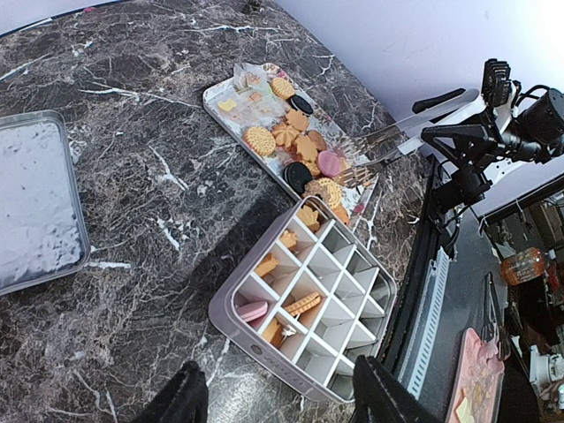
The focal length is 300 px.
> For this image, is the camera closer to point x=468, y=260 or not, when compared with point x=441, y=407? (yes/no)
no
> How far away does point x=481, y=239 sit from the point where this was shot?
approx. 0.815 meters
> Does point x=428, y=318 or point x=85, y=363 sit farther from the camera?
point x=428, y=318
> Estimate the real-world distance between point x=502, y=256 and point x=428, y=318.
approx. 0.686 meters
> Which is closer to where the photo was taken from, point x=502, y=256 or point x=442, y=115?
point x=442, y=115
> what's the real distance point x=468, y=260 to point x=441, y=407
approx. 0.406 meters
